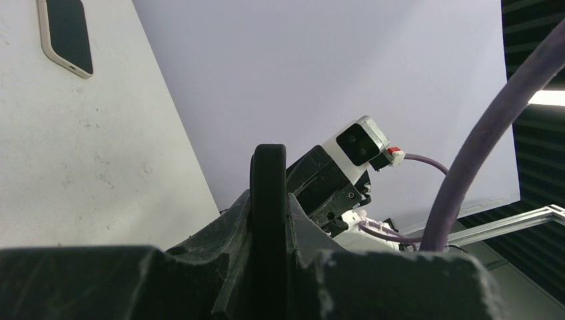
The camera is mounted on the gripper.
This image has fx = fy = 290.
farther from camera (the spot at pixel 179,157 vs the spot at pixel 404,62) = spot at pixel 404,62
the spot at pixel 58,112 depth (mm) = 369
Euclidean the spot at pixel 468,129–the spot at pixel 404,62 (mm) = 284
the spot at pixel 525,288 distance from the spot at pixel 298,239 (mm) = 4755
